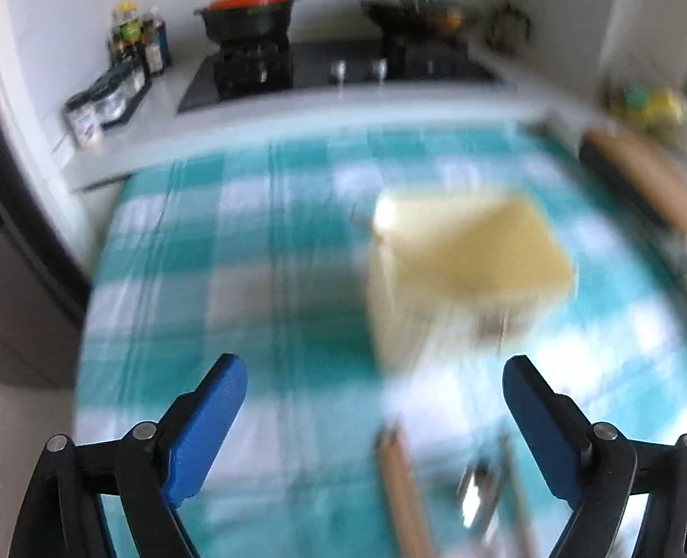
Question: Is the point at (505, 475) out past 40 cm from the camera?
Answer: No

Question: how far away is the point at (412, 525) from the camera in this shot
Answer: 24.0 cm

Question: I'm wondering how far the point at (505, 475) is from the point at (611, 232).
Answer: 44.0 cm

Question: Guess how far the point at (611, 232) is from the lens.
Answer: 45.2 cm

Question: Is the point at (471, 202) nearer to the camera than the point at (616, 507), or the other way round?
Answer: The point at (616, 507)

